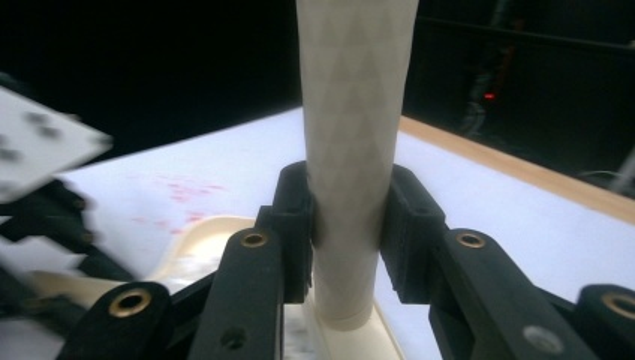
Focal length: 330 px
Farther one, the spot at pixel (x=171, y=305) or the spot at pixel (x=98, y=177)?
1) the spot at pixel (x=98, y=177)
2) the spot at pixel (x=171, y=305)
1
What is the range offset of the spot at pixel (x=563, y=77) behind the handle at (x=352, y=150)?
1) 36.1 in
2) 54.3 in
2
How far away from the viewer does the spot at pixel (x=526, y=20) sit?
1) 122.5 in
2) 64.3 in
2
Depth-wise, the spot at pixel (x=238, y=146) or the spot at pixel (x=147, y=170): which comes first?
1) the spot at pixel (x=147, y=170)
2) the spot at pixel (x=238, y=146)
1
Can you tell how far the spot at pixel (x=60, y=332) is from the camera?
1) 3.1 in
2) 6.7 in
2
